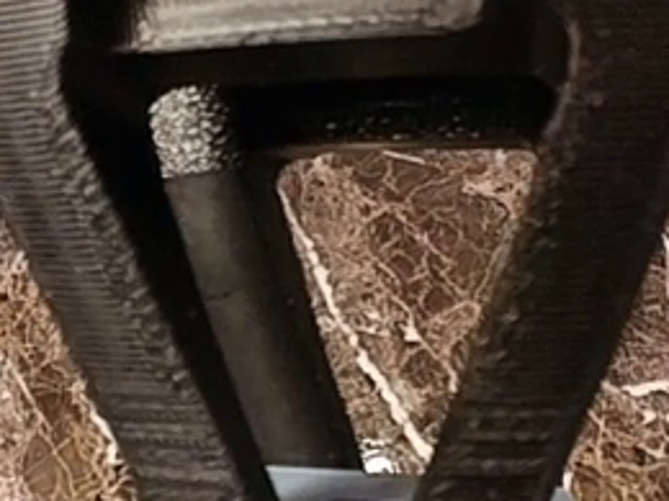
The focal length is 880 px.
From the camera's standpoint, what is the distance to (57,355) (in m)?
0.38

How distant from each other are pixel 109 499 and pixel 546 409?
30.7cm

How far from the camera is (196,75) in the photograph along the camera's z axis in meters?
0.07

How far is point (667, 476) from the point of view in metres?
0.33

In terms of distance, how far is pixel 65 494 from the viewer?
1.105ft

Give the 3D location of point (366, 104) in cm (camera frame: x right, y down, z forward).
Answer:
(0.4, -1.7, 10.2)

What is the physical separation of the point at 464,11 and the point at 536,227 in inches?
0.60

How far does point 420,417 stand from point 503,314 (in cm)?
30.4

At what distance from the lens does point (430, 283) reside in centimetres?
40.1

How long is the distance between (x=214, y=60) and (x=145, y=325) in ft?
0.07

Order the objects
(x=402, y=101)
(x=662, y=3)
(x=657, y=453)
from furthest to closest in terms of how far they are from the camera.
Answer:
(x=657, y=453) → (x=402, y=101) → (x=662, y=3)

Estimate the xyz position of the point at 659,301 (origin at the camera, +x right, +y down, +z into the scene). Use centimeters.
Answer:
(15.1, 2.4, 39.1)

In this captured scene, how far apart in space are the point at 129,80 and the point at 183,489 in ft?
0.10

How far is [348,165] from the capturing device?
1.480 ft

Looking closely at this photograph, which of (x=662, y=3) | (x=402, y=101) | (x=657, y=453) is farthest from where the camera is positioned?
(x=657, y=453)

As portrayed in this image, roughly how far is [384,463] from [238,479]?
28.7 centimetres

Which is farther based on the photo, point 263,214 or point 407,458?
point 407,458

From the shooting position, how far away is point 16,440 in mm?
353

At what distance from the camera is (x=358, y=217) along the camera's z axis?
429 mm

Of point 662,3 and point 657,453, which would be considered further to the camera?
point 657,453

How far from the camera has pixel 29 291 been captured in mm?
405

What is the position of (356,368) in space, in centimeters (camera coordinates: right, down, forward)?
(0.9, 5.0, 37.4)
